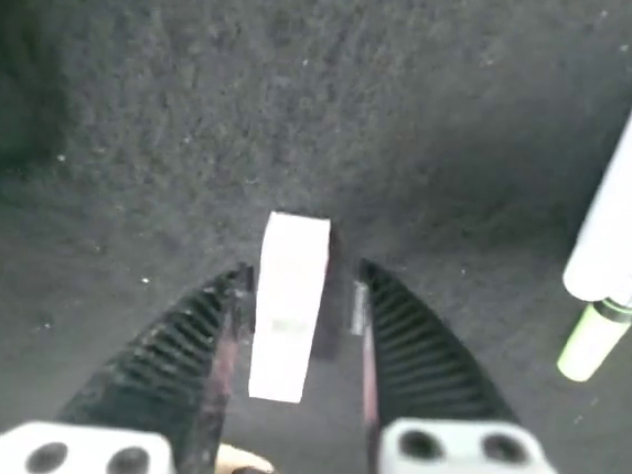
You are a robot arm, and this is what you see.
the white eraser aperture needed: 1.6 cm.
